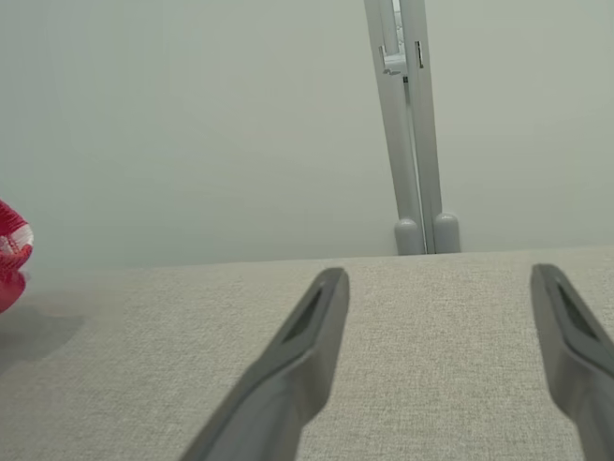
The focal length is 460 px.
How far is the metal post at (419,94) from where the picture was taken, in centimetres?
Maybe 62.3cm.
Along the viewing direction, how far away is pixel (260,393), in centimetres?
Approximately 7.9cm.
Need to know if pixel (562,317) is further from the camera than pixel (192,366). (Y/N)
N.
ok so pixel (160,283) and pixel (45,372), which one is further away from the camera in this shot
That would be pixel (160,283).
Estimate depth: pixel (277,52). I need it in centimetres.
The depth is 64.9cm.
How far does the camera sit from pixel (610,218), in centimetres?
Roughly 61.6cm from the viewpoint.
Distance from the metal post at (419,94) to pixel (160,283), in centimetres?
approx 40.3cm
